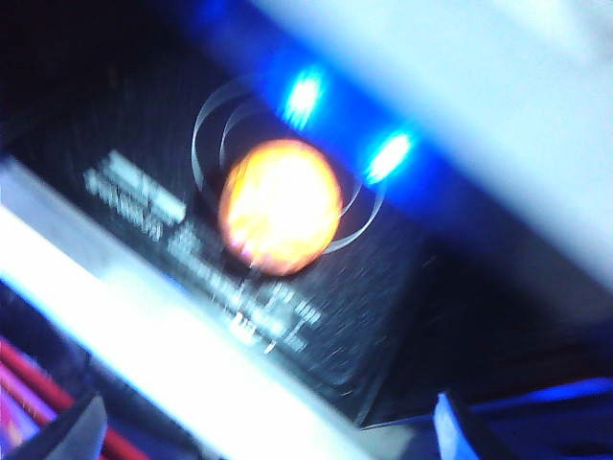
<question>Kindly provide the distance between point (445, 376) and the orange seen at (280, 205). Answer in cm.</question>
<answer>12.6 centimeters</answer>
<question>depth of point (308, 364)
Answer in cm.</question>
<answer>28.4 centimeters</answer>
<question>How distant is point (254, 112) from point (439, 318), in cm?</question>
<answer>21.2 centimeters</answer>
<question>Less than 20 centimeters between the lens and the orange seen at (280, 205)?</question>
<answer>no</answer>
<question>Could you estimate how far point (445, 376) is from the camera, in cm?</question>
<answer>22.4 centimeters</answer>
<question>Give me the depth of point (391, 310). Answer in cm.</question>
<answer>32.0 centimeters</answer>
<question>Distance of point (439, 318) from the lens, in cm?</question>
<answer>27.7 centimeters</answer>
